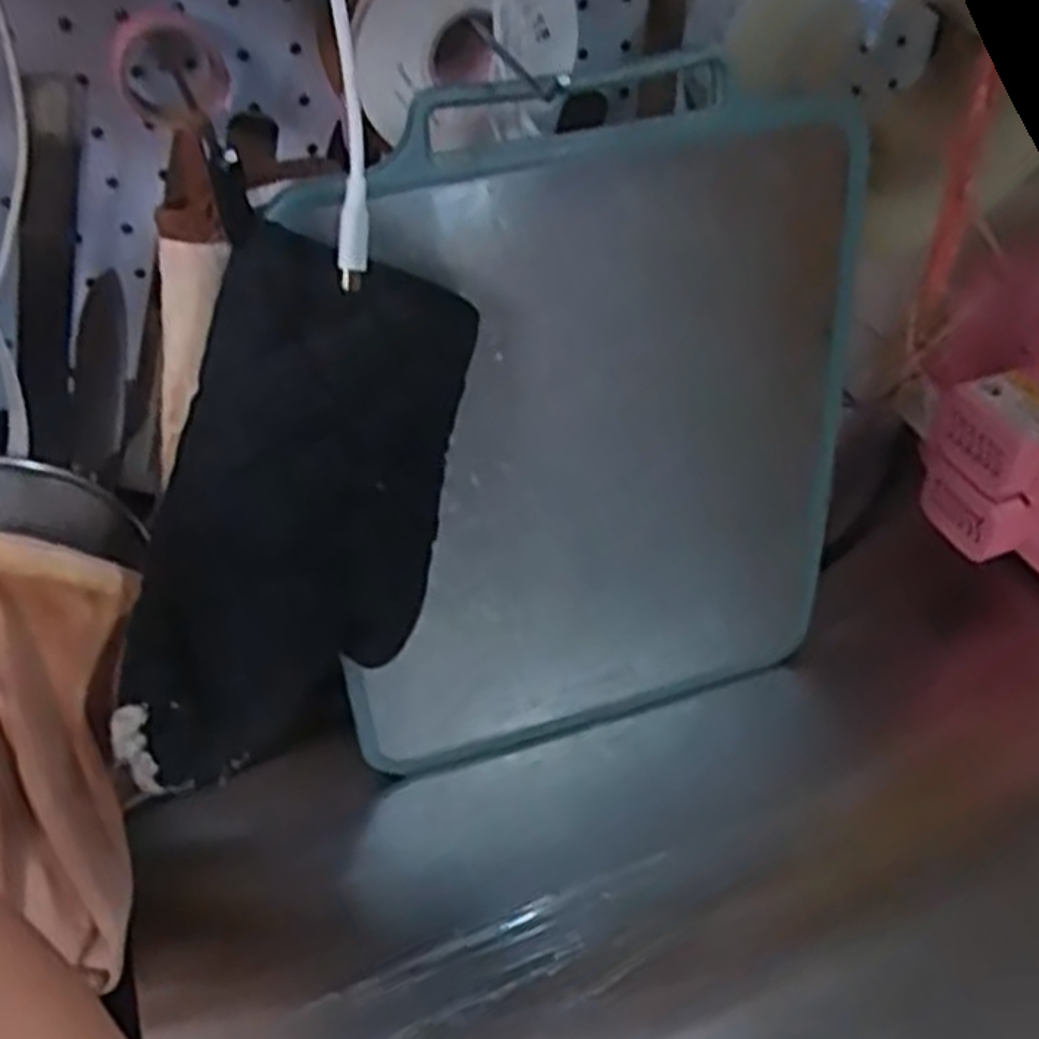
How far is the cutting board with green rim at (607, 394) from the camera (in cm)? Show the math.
Opposite edges: (607, 126), (607, 714)
Actual size ≈ 30.0 cm
Size in pixels = 714 − 126 = 588 px
Focal length ≈ 1110 px
Distance = focal length × actual size ÷ size in pixels = 1110 × 30.0 ÷ 588 = 56.6 cm
